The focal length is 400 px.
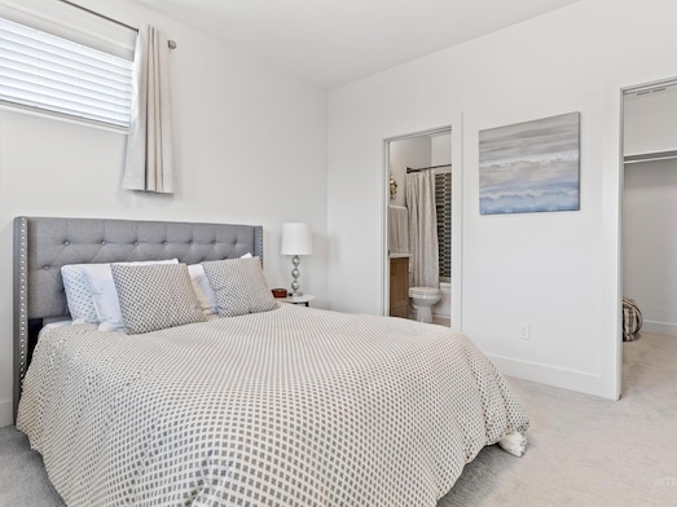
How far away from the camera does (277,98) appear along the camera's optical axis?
3804 millimetres

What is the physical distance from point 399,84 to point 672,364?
3.41 meters

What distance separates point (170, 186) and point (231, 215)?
66 centimetres

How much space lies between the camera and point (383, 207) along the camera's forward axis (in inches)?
155

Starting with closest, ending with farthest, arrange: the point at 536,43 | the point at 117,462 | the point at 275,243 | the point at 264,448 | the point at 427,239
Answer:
the point at 264,448 < the point at 117,462 < the point at 536,43 < the point at 275,243 < the point at 427,239

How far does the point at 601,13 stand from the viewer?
271 cm

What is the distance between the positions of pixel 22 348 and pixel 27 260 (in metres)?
0.48

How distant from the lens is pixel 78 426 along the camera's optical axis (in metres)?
1.48

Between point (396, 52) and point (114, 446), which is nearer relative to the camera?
point (114, 446)

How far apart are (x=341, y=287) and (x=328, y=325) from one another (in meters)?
2.11

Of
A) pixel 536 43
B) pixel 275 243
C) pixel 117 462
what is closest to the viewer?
pixel 117 462

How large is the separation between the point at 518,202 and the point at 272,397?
8.55ft

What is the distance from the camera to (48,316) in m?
2.28

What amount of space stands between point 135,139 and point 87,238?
0.74 meters

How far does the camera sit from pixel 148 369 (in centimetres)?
140

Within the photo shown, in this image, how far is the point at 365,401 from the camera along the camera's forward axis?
50.4 inches

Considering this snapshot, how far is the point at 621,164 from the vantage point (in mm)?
2692

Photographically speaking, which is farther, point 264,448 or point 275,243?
point 275,243

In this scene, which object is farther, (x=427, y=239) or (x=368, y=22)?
(x=427, y=239)

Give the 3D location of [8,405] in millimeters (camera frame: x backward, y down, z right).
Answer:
(-2282, 870, -1891)

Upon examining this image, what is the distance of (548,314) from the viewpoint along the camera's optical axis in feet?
9.82

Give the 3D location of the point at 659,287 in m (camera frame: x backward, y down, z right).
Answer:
(-4.58, 0.38, 3.61)

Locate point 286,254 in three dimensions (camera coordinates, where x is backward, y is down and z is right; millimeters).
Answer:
(-3646, 5, -473)
